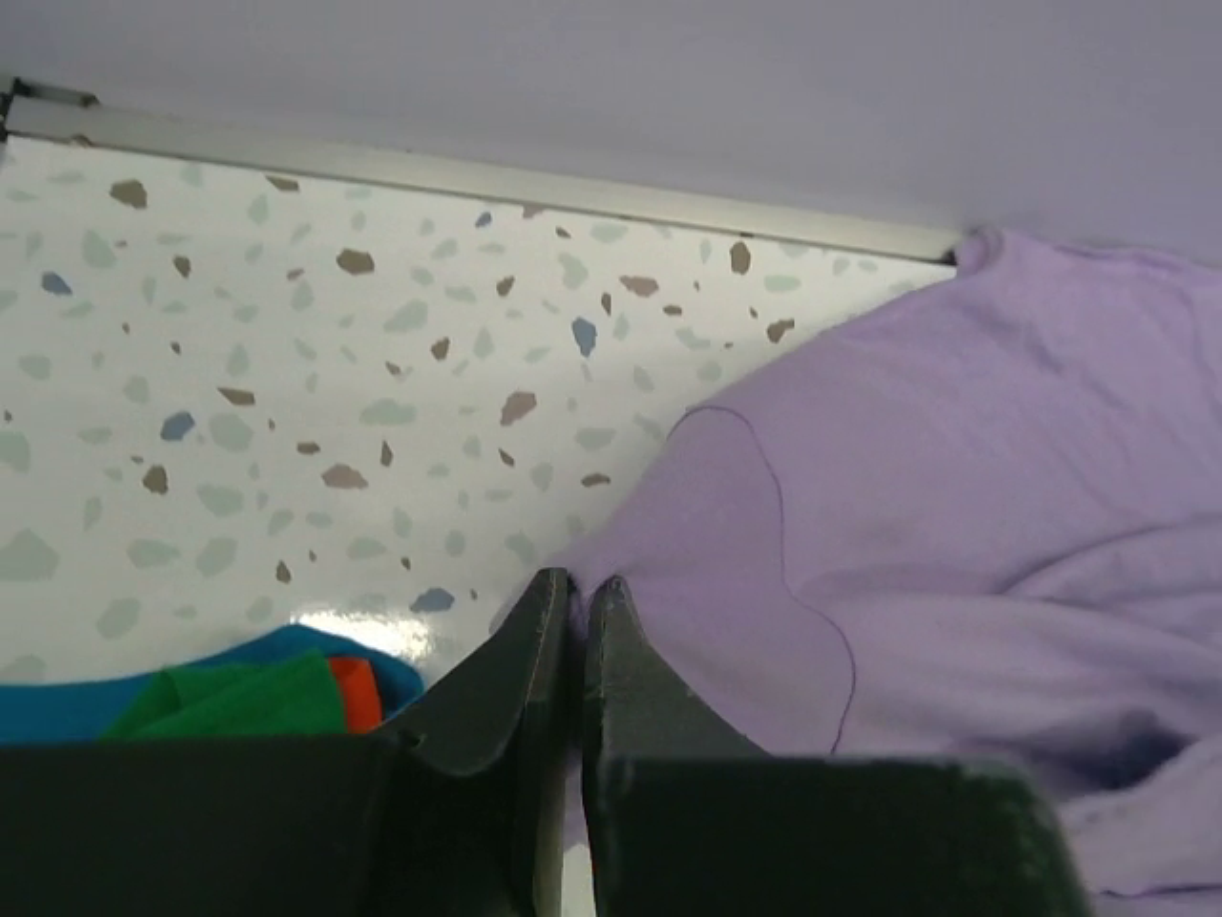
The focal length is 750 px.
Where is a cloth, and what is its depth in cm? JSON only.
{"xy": [239, 698], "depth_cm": 27.2}
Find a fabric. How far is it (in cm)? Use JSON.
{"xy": [936, 535], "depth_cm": 37.4}
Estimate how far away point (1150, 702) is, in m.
0.35
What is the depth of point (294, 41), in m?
0.35
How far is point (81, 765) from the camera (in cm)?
3.3
